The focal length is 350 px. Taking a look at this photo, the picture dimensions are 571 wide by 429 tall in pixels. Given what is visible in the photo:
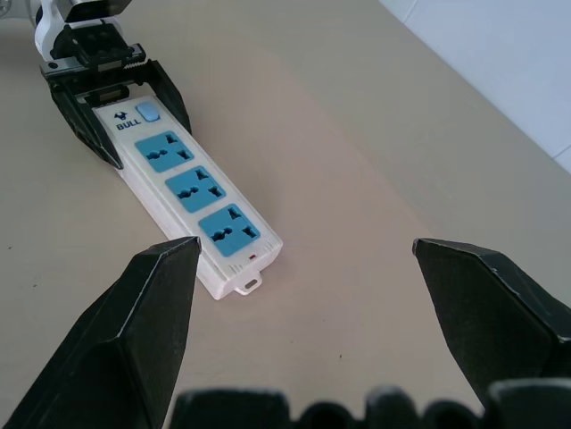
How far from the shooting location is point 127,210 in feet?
0.87

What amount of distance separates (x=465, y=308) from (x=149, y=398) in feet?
0.23

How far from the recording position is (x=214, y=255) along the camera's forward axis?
0.23 metres

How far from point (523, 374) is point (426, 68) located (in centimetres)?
55.5

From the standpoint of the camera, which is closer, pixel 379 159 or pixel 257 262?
pixel 257 262

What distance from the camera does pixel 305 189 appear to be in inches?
13.65

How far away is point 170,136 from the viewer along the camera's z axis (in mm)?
274

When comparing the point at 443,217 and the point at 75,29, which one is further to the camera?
the point at 443,217

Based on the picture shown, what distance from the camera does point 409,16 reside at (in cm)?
55.1

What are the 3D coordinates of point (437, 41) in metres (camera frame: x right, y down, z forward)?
(0.243, -0.267, 0.539)

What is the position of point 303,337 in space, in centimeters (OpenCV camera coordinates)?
(1.7, 9.2, 26.2)

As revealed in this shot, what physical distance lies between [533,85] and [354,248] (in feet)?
1.23

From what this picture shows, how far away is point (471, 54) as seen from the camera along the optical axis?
0.51m

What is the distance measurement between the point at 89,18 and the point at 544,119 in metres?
0.56

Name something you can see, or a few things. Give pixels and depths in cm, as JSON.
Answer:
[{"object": "strip", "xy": [192, 191], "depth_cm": 25.8}]

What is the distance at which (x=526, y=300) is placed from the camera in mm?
63

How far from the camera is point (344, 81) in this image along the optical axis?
0.44m

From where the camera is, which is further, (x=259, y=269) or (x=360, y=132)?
(x=360, y=132)
